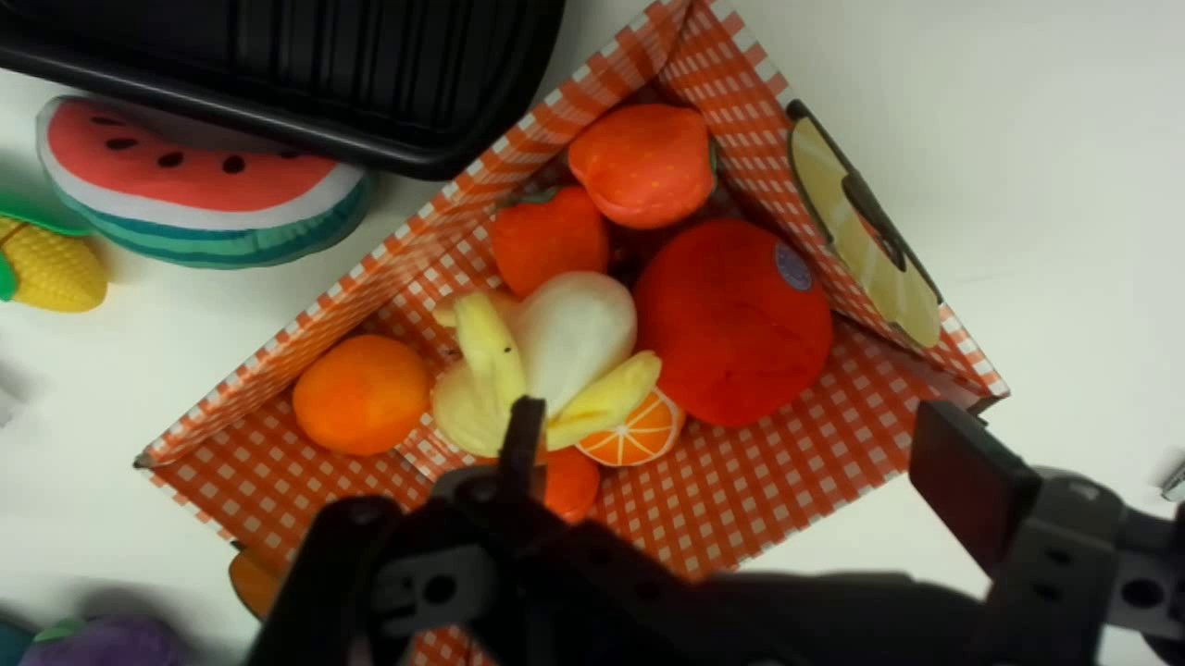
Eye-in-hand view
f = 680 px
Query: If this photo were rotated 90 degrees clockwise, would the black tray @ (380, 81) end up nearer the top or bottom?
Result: top
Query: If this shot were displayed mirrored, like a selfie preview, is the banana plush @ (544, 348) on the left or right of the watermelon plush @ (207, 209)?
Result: left
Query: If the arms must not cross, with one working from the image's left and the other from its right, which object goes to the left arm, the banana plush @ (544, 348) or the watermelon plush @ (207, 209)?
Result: the watermelon plush
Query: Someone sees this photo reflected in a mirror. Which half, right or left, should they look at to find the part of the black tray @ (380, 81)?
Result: right
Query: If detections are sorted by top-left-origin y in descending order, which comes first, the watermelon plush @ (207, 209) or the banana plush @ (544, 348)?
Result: the banana plush
